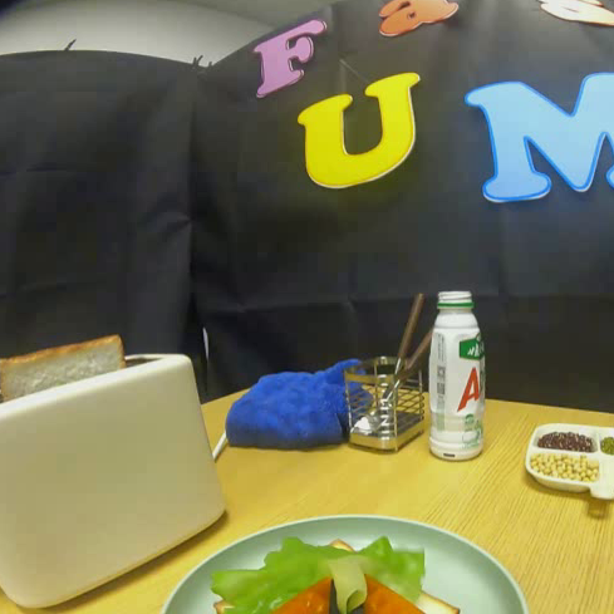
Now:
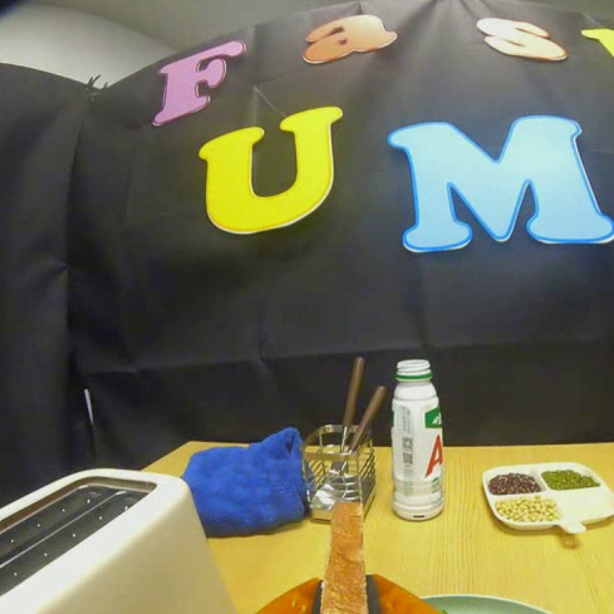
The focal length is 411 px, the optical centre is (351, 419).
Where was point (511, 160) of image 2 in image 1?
[585, 113]
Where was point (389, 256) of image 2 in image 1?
[471, 207]
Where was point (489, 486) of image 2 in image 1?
[537, 439]
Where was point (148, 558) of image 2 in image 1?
[119, 407]
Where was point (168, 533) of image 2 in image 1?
[147, 390]
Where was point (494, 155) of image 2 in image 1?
[567, 109]
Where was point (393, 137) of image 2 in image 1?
[469, 97]
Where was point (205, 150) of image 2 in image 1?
[302, 116]
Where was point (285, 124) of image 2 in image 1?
[369, 90]
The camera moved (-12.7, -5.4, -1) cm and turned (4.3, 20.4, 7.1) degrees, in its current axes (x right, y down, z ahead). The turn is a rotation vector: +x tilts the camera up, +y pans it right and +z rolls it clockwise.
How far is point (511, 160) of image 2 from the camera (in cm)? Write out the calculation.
Match in image 1: (585, 113)
Lens distortion: too large to triangulate
Depth ≈ 50.9 cm
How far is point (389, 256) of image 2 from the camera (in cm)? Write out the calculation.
Match in image 1: (471, 207)
Lens distortion: too large to triangulate
Depth ≈ 62.5 cm
